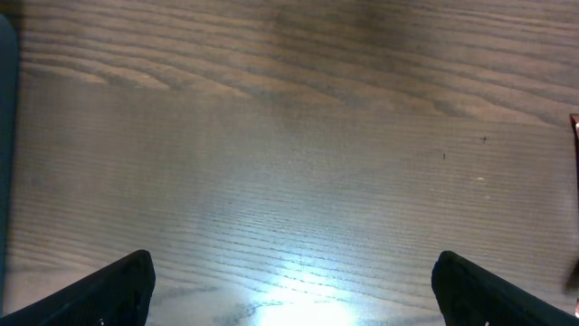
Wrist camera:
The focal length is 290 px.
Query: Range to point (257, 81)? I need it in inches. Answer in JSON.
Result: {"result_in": 10.5}
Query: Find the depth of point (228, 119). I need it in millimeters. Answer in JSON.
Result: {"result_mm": 270}
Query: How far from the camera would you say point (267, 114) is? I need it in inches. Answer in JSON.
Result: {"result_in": 10.6}
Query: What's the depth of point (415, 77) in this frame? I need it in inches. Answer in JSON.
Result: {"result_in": 10.2}
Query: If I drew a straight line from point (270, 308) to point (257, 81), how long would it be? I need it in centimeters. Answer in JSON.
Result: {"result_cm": 21.1}
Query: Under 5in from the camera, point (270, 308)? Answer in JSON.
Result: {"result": false}
